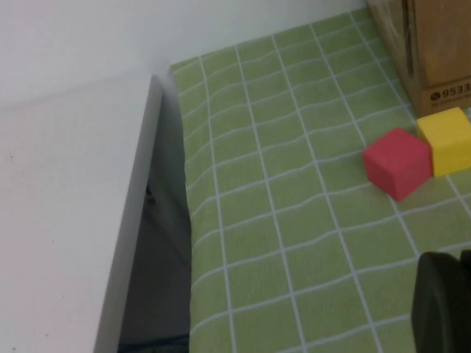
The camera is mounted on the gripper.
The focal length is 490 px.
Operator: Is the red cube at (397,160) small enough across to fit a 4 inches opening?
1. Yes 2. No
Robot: 1.
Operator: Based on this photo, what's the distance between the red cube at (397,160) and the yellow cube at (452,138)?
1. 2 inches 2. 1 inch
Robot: 1.
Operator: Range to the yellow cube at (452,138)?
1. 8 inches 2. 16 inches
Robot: 2.
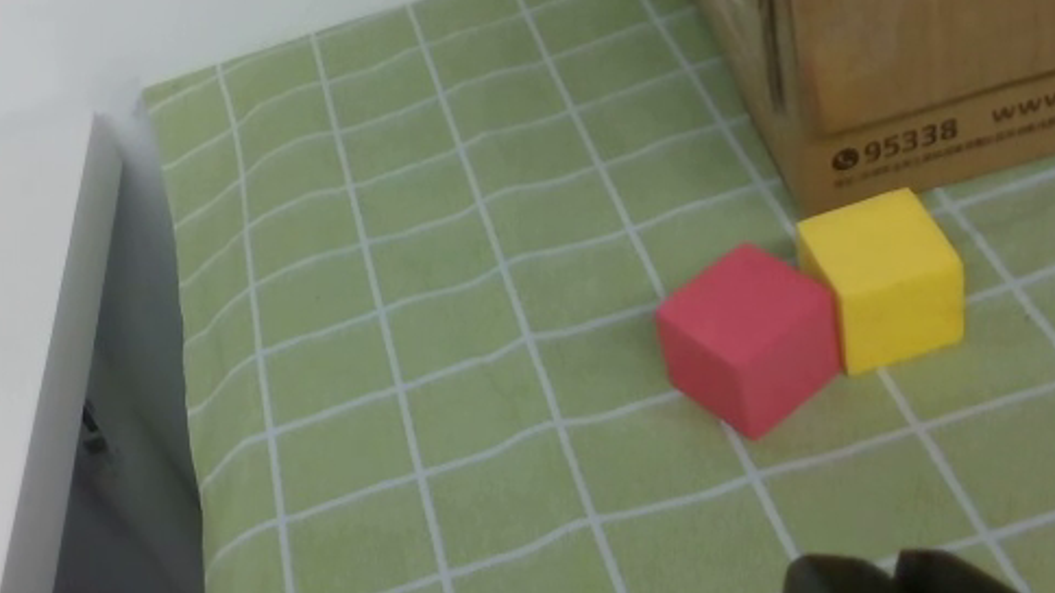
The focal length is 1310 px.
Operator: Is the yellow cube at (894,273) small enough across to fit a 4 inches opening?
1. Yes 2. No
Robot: 1.
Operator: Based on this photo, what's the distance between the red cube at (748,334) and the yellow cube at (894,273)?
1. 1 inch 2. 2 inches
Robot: 2.
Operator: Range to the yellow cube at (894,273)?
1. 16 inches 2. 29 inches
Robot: 1.
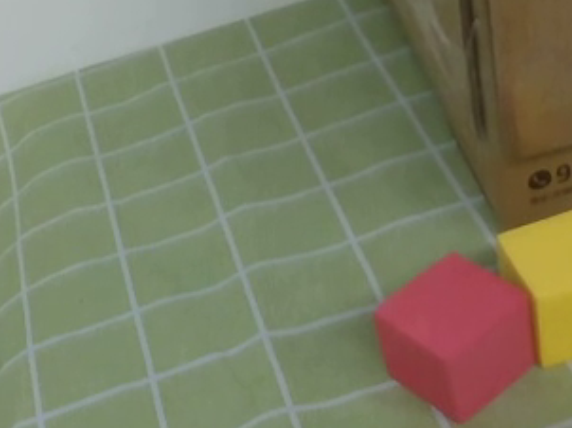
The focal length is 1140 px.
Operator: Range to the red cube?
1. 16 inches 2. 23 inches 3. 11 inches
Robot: 1.
